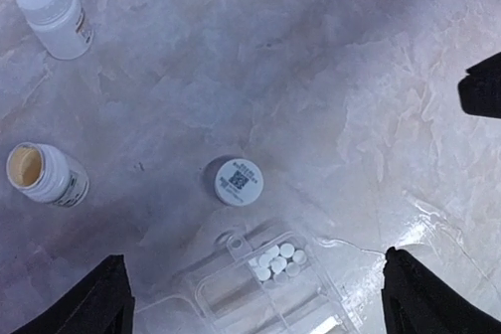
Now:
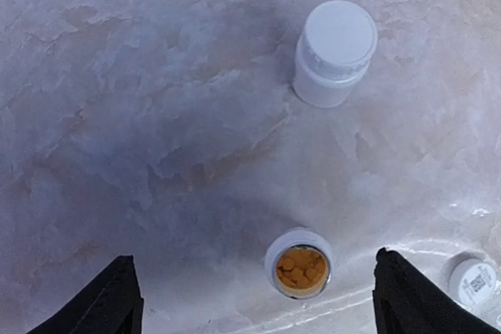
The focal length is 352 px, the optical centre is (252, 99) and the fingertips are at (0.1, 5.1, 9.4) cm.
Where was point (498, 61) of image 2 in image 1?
out of view
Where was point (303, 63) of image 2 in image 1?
[28, 20]
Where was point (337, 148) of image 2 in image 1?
[85, 88]
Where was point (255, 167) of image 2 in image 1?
[27, 117]
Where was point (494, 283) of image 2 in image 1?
[261, 179]
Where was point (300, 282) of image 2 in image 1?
[24, 177]
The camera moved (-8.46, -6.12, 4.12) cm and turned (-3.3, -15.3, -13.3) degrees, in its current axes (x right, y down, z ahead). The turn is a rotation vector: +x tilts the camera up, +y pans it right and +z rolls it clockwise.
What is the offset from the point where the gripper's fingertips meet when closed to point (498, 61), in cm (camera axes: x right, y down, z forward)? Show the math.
In image 1: out of view, so can't triangulate
Depth by eye: about 18.3 cm
Right of the camera: about 15.5 cm
Down from the camera: about -2.4 cm
Offset = (right, down, depth) - fingertips = (15.5, -2.4, 18.3) - (0.1, 5.1, 9.4) = (15.4, -7.5, 8.9) cm
Between the fingers? no
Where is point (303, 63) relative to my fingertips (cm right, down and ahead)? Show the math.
In image 1: (28, 20)
Lens distortion: too large to triangulate
Depth by eye: about 14.6 cm
Right of the camera = (x - centre x) * depth / focal length = (303 - 252) * 14.6 / 352 = 2.1 cm
Down from the camera = (y - centre y) * depth / focal length = (63 - 99) * 14.6 / 352 = -1.5 cm
Offset = (right, down, depth) - fingertips = (2.1, -1.5, 14.6) - (0.1, 5.1, 9.4) = (2.0, -6.6, 5.2) cm
Between the fingers? no
